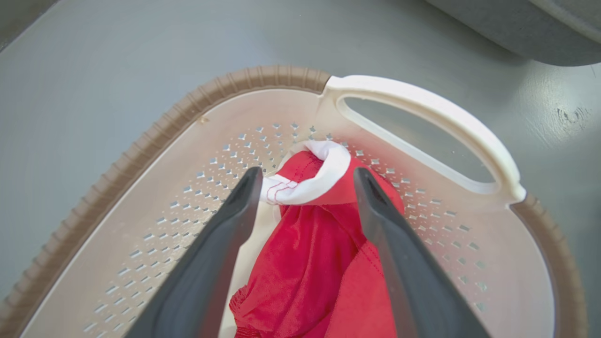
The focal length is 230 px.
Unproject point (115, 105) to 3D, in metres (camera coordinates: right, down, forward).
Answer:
(-0.224, -0.067, 0.272)

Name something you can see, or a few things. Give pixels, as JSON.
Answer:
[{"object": "white cuff", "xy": [324, 173]}]

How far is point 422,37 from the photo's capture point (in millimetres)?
310

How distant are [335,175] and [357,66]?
0.778 feet

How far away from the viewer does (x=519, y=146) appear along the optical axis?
30.1 cm

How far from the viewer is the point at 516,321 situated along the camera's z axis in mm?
127

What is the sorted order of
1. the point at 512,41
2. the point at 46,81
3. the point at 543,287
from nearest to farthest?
1. the point at 543,287
2. the point at 512,41
3. the point at 46,81

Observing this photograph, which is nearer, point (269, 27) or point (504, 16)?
point (504, 16)

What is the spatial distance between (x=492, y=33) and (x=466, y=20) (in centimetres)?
3.1

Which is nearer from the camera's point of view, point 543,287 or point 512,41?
point 543,287

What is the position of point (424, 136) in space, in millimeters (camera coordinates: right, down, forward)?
(162, -32, 295)

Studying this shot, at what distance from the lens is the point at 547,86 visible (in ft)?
1.012

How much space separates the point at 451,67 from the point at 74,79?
0.495m

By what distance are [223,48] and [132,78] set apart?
0.398 ft

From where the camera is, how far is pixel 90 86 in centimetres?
27.6

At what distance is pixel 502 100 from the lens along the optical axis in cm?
31.0

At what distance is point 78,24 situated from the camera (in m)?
0.299

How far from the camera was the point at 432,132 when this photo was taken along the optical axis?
29.7cm
